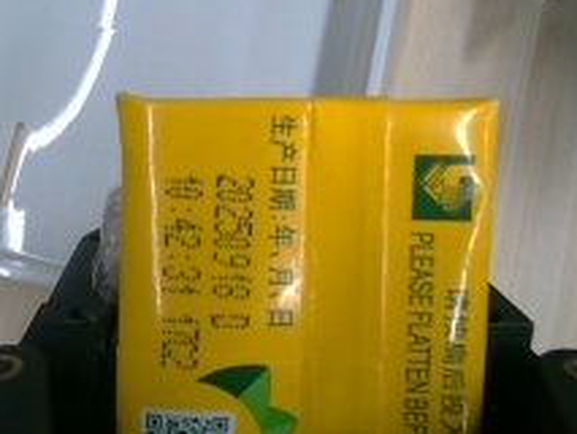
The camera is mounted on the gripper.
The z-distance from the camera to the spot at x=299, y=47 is 26 cm.
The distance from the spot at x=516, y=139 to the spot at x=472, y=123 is 21 cm.
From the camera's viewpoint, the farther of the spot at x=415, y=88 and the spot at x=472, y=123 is the spot at x=415, y=88.
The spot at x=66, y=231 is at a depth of 23 cm.
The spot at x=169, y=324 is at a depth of 7 cm.
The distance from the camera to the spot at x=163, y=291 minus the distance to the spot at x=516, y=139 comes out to -20 cm.
